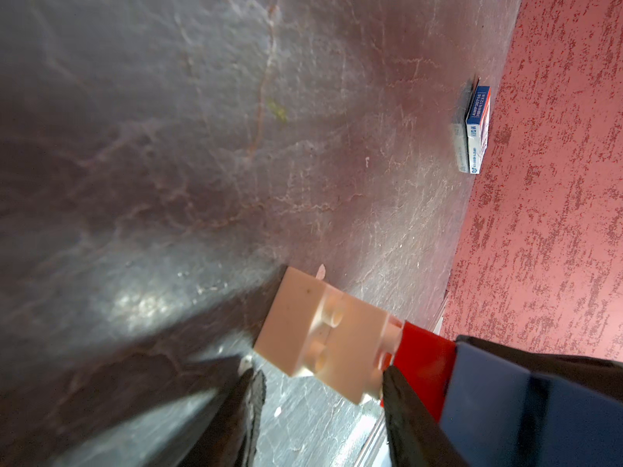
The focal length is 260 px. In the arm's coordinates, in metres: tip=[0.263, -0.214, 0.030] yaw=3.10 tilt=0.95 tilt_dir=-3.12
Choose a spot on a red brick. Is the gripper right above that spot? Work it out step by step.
Red brick: pixel (423, 364)
Where the gripper would land: (321, 381)
Gap right in the image ≈ 0.021 m
Gap up in the image ≈ 0.008 m
Image right, in the arm's axes = (cos(yaw), sin(yaw)) = (cos(3.10), sin(3.10)) = (-0.999, 0.042)
Image up, in the arm's axes = (-sin(yaw), cos(yaw)) = (-0.042, -0.999)
Move = gap right * image right + gap up * image up = 0.021 * (-0.999, 0.042) + 0.008 * (-0.042, -0.999) = (-0.021, -0.007) m
Goal = tip + move = (0.263, -0.214) + (-0.021, -0.007) = (0.242, -0.221) m
Length of the move = sqrt((-0.021)^2 + (-0.007)^2) = 0.022 m
Lined up (within 0.02 m)? 0.022 >= 0.02, so no
